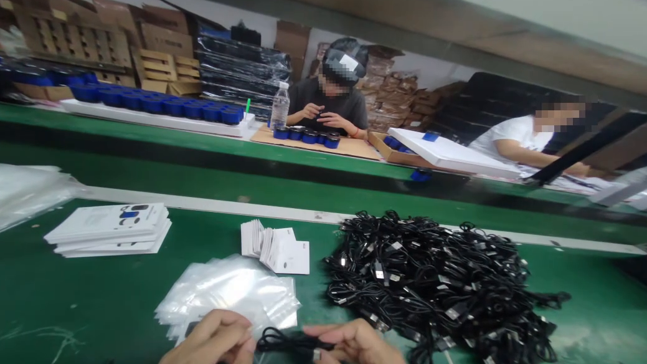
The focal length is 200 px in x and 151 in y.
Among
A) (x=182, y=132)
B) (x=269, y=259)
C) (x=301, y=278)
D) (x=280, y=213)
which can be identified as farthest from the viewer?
(x=182, y=132)

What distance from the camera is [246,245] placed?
272mm

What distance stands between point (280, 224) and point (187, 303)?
0.643 ft

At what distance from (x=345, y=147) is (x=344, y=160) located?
0.491 feet

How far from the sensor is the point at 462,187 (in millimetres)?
884

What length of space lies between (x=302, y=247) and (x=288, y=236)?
39mm

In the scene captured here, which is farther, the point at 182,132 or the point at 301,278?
the point at 182,132

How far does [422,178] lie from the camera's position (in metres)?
0.746

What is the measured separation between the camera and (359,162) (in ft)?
2.503

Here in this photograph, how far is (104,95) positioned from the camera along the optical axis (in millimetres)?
581

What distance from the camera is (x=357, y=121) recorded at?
3.418ft

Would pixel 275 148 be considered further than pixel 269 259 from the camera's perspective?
Yes

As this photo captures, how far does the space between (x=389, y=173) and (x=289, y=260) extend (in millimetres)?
584

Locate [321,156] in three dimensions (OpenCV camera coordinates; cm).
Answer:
(-1.2, -12.1, 72.8)

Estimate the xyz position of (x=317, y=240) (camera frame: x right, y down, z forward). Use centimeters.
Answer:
(-1.3, 14.6, 35.3)

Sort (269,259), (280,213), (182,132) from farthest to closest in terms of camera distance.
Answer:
1. (182,132)
2. (280,213)
3. (269,259)

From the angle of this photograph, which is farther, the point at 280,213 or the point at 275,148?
the point at 275,148

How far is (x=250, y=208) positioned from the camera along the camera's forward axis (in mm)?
382

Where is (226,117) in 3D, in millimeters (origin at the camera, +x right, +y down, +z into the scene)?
(-341, -298, 692)

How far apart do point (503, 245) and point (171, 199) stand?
2.020ft

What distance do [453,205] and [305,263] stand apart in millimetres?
538

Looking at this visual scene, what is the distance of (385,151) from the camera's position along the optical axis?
0.858m

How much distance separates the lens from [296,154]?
685mm
